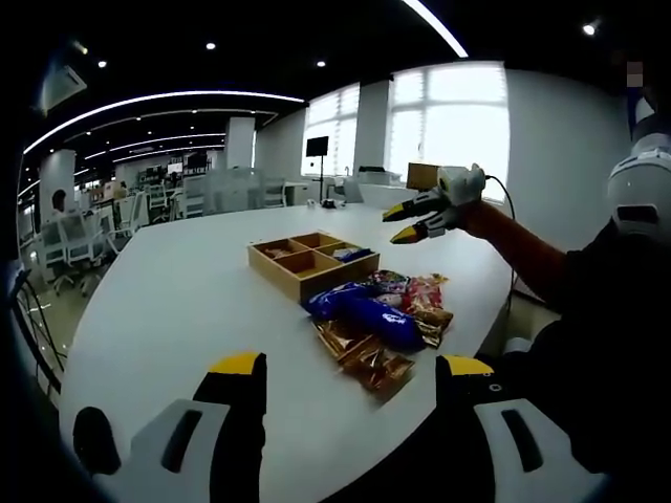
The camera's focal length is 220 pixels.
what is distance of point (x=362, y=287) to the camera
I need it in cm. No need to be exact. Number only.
34
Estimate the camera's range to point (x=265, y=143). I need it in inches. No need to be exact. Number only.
217
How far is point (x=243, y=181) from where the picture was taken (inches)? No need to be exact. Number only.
50
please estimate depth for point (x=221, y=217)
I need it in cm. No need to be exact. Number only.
93
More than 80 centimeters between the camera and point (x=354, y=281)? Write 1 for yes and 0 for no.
0
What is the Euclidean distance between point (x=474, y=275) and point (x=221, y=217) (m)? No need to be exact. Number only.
1.05
